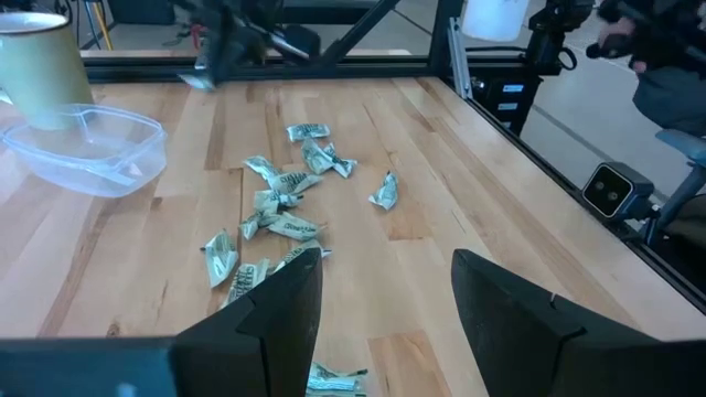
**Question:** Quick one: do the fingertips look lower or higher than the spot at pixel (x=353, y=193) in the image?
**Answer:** Lower.

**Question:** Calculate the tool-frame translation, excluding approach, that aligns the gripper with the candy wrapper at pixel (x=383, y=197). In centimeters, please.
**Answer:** 1.7 cm to the right, then 6.7 cm down.

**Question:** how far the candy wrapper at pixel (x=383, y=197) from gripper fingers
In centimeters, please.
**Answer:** 26.1 cm.

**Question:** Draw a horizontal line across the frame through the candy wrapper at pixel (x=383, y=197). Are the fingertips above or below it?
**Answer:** Below.

